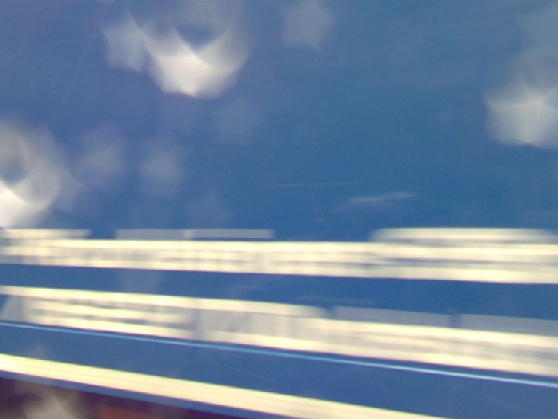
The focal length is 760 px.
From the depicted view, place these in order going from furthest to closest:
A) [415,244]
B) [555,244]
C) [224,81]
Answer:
[224,81] > [415,244] > [555,244]

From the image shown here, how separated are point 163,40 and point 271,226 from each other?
0.64 meters

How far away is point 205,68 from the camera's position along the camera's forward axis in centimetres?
218

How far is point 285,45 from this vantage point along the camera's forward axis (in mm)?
2056

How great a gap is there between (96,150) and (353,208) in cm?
91

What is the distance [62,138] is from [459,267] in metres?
1.30

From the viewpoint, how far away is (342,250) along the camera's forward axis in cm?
208

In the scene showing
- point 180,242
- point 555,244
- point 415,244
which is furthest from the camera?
point 180,242

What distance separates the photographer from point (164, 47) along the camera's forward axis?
7.33ft

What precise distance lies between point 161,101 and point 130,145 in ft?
0.57

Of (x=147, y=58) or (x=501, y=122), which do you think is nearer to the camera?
(x=501, y=122)

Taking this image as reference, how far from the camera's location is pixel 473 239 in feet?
6.35

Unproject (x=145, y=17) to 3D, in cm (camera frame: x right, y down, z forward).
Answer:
(-42, -58, 233)

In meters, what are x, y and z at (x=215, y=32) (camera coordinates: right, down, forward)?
(-0.18, -0.49, 2.15)

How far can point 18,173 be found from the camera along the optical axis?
253 cm

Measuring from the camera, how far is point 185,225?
227 centimetres

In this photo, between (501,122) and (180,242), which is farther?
(180,242)

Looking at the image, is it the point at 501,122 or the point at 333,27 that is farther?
the point at 333,27

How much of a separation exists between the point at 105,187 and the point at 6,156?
1.48 ft

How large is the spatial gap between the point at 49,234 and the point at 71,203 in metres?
0.17

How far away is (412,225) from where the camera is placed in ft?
6.56

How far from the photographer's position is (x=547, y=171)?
1.85m

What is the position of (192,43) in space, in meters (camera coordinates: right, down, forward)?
(-0.25, -0.47, 2.19)
